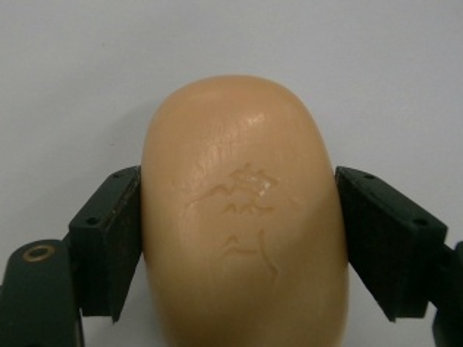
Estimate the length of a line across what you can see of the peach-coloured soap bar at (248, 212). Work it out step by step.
Physical span ≈ 5.2 cm
Edges: (143, 217), (339, 208)
Span in the image = sqrt((339 - 143)^2 + (217 - 208)^2) = 196 px
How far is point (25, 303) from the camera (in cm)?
5.3
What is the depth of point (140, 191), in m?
0.09
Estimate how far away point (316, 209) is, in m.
0.08
